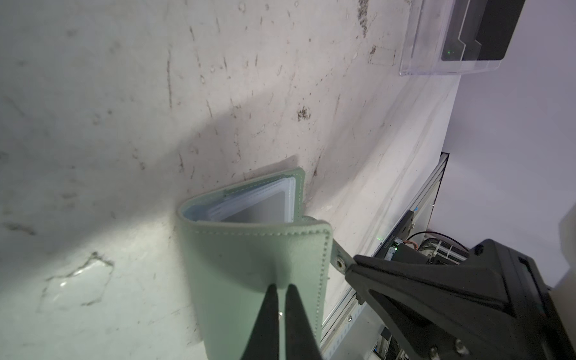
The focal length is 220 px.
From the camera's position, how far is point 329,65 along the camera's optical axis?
138 mm

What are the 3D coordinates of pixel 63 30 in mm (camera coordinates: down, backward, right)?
(-41, -60, -65)

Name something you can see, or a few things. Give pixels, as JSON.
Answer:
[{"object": "clear box", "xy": [422, 27]}]

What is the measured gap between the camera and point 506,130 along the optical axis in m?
0.457

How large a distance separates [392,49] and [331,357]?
446 millimetres

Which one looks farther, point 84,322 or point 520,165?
point 520,165

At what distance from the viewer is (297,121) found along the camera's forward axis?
0.444ft

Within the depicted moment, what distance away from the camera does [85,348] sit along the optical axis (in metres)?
0.094

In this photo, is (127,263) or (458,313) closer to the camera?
(127,263)

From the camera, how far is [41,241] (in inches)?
2.85

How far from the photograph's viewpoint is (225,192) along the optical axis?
11.5cm

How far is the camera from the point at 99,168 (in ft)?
0.250

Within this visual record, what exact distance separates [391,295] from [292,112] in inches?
4.89

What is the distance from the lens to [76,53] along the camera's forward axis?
6.3 cm

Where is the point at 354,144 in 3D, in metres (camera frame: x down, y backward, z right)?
(-0.030, -0.193, 0.059)

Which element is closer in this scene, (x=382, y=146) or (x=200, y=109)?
(x=200, y=109)

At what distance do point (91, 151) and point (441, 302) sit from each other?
0.180m
